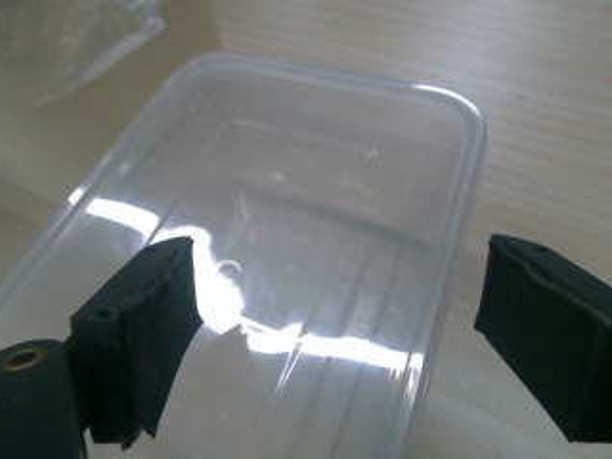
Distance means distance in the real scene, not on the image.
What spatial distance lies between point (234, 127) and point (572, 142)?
0.586 feet

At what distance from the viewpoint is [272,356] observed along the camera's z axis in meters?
0.164

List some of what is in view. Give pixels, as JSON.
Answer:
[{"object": "clear plastic container", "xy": [297, 230]}]

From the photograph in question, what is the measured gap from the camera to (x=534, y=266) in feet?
0.263

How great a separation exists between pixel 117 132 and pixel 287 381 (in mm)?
144

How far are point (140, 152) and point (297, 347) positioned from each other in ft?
0.463

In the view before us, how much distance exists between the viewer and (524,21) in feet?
0.888

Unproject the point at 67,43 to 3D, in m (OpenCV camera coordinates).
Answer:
(-0.090, -0.070, 0.154)

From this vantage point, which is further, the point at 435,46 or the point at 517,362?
the point at 435,46

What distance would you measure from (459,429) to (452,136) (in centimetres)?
14.1

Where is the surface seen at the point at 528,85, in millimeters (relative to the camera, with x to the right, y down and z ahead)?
(127, -83, 238)

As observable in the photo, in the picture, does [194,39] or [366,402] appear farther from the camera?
[194,39]

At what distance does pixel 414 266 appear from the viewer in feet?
0.591

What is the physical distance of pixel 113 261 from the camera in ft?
0.638

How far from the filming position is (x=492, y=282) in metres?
0.089

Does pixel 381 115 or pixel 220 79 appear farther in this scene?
pixel 220 79

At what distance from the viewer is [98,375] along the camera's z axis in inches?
2.64

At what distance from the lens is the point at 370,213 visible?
19.6 cm
